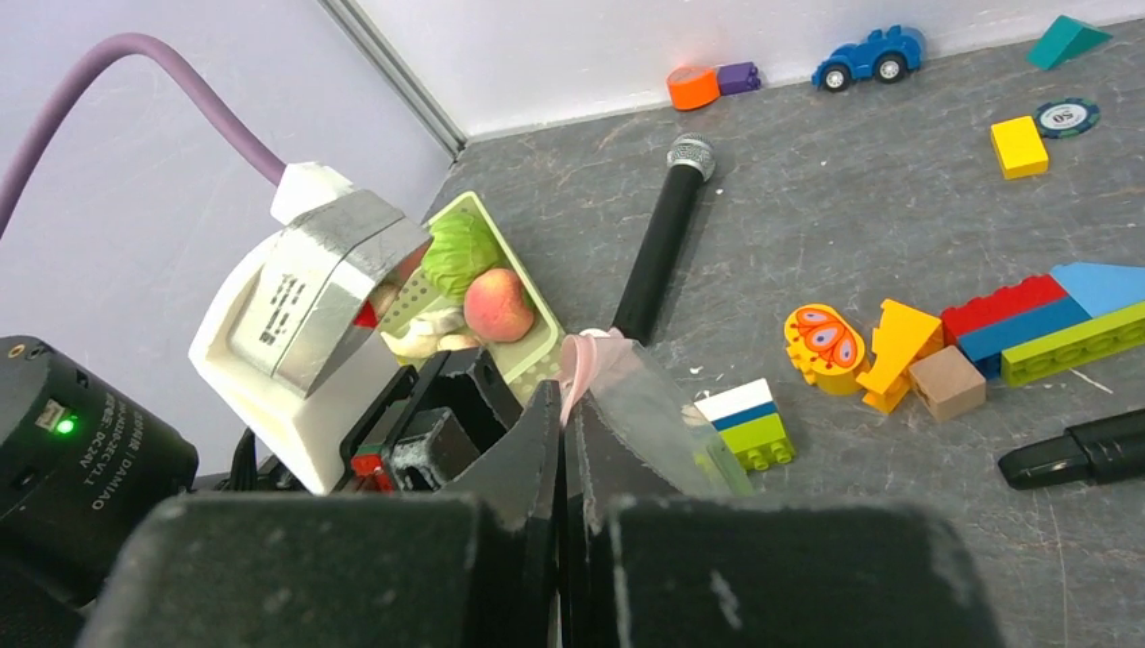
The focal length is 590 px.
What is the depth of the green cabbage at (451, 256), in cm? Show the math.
Actual span ~ 8.3 cm
Endpoints: (429, 281), (484, 223)
Apparent span = sqrt((484 - 429)**2 + (281 - 223)**2) = 80 px
Distance from the camera = focal length * actual span / apparent span = 590 * 8.3 / 80 = 61.2 cm
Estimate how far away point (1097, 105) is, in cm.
43.2
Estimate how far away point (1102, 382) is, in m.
0.336
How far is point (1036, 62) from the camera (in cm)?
47.8
